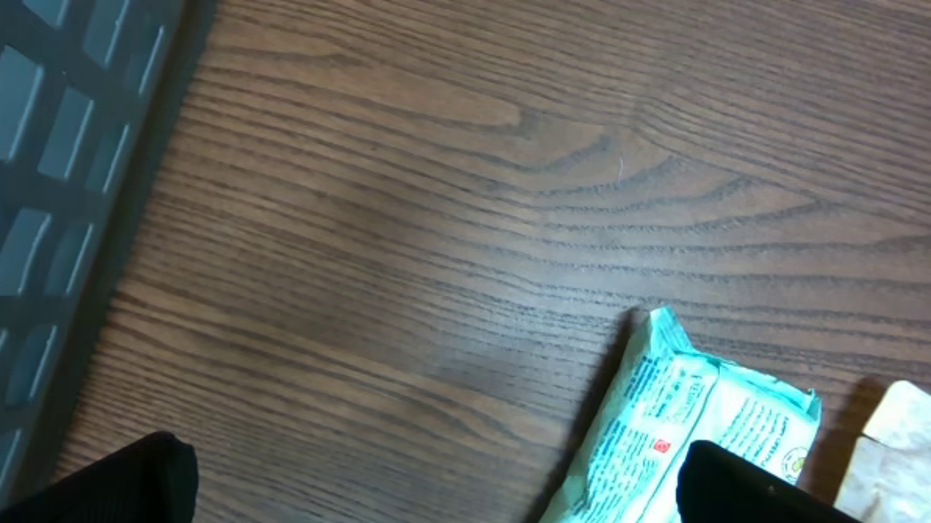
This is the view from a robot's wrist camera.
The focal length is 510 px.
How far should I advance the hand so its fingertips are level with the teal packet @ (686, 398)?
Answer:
0.074m.
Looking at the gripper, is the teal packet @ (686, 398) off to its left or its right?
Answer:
Right.
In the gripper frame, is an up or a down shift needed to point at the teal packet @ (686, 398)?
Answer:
Down.
